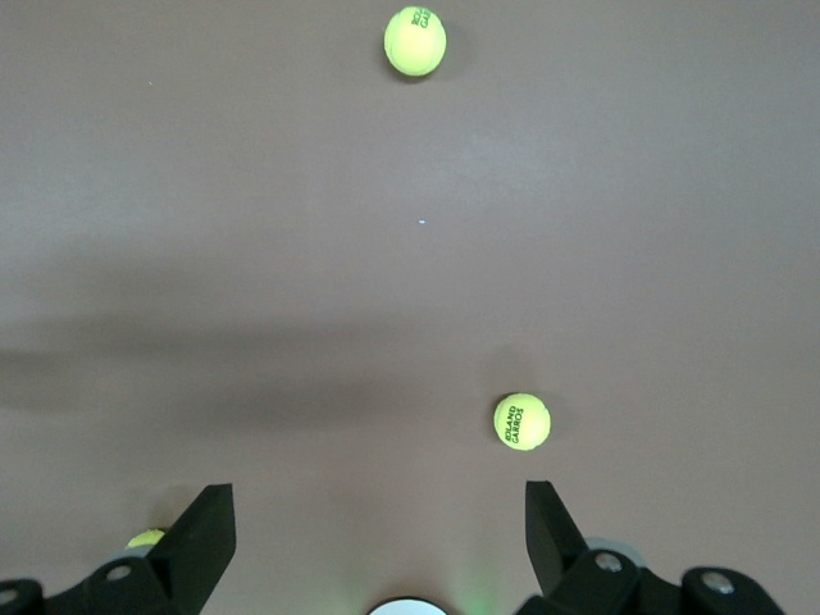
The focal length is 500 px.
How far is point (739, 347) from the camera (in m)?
0.632
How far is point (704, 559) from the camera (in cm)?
67.9
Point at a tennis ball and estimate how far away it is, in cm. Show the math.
Location: (414, 35)
Opposite edges: (385, 41), (445, 41)
Apparent span = 445 − 385 = 60 px
Physical span ≈ 6.6 cm
Distance from the camera = focal length × physical span ÷ apparent span = 500 × 6.6 ÷ 60 = 55.0 cm
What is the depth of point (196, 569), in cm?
12.4
